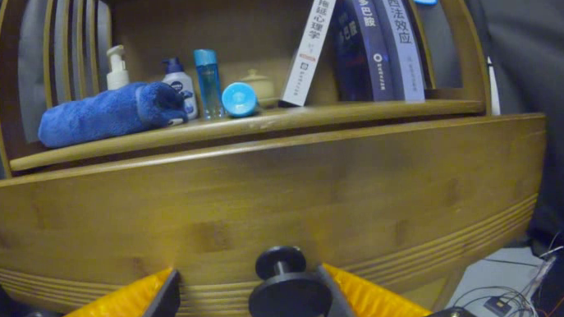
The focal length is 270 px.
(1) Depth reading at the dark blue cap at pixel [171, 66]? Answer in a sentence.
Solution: The dark blue cap at pixel [171, 66] has a depth from the camera of 451 mm.
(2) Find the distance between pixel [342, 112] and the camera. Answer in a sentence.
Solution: In camera coordinates, pixel [342, 112] has a depth of 225 mm.
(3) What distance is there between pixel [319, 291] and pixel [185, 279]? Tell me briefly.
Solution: Straight-line distance, pixel [319, 291] to pixel [185, 279]: 76 mm.
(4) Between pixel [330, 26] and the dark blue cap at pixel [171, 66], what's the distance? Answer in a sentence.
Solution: Pixel [330, 26] and the dark blue cap at pixel [171, 66] sit about 325 mm from each other.
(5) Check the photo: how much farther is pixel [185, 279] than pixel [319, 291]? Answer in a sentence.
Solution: Pixel [185, 279] is farther from the camera than pixel [319, 291] by 20 mm.
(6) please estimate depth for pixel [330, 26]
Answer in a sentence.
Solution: Pixel [330, 26] is at a depth of 477 mm.
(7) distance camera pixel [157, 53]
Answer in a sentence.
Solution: Measured from the camera, pixel [157, 53] is 500 mm away.
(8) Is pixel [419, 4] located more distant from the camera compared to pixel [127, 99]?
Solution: Yes
